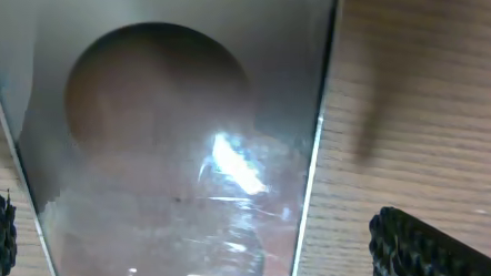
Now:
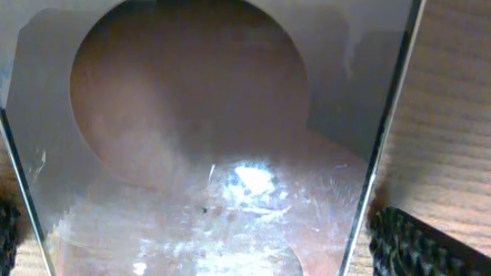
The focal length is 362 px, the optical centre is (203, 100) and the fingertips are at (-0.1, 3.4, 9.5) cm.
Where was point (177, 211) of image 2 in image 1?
[155, 202]
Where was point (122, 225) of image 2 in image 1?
[110, 216]
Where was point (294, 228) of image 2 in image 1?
[253, 213]
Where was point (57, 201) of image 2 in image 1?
[55, 195]
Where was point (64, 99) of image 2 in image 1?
[60, 111]
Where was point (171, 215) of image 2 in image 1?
[150, 206]
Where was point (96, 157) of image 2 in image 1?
[87, 159]
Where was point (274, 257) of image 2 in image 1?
[239, 238]
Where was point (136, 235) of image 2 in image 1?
[121, 224]
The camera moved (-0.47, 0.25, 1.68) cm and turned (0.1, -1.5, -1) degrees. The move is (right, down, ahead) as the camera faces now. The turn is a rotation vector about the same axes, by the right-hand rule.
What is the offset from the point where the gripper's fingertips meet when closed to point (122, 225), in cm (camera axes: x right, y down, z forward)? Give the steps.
Same point in image 1: (110, 216)
Lens distortion: small
With the camera's turn undone = (110, 216) rotated by (-0.1, 1.5, 1) degrees = (118, 214)
Parallax in y = 214 - 225 = -11 px
Pixels from centre = 214 - 100 = 114 px
Depth = (focal length × move down - pixels from centre × move ahead) / parallax = (362 × 0.25 - 114 × 1.68) / (-11) = (90.5 - 191.52) / (-11) = -101.02 / (-11) = 9.2 cm
Right of the camera = (x - centre x) × depth / focal length = (122 - 203) × 9.2 / 362 = -2.1 cm
Down from the camera = (y - centre y) × depth / focal length = (225 - 100) × 9.2 / 362 = 3.2 cm
From the fingertips = (right, down, depth) - fingertips = (-2.1, 3.2, 9.2) - (-0.1, 3.4, 9.5) = (-2.0, -0.2, -0.3) cm
Between the fingers? yes
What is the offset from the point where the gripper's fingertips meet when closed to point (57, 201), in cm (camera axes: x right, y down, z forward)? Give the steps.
Same point in image 1: (55, 195)
Lens distortion: small
With the camera's turn undone = (55, 195) rotated by (-0.1, 1.5, 1) degrees = (64, 192)
Parallax in y = 192 - 201 = -9 px, too small to triangulate
Estimated depth ≈ 9.2 cm
Right of the camera = (x - centre x) × depth / focal length = (57 - 203) × 9.2 / 362 = -3.7 cm
Down from the camera = (y - centre y) × depth / focal length = (201 - 100) × 9.2 / 362 = 2.6 cm
From the fingertips = (right, down, depth) - fingertips = (-3.7, 2.6, 9.2) - (-0.1, 3.4, 9.5) = (-3.6, -0.8, -0.3) cm
Between the fingers? maybe
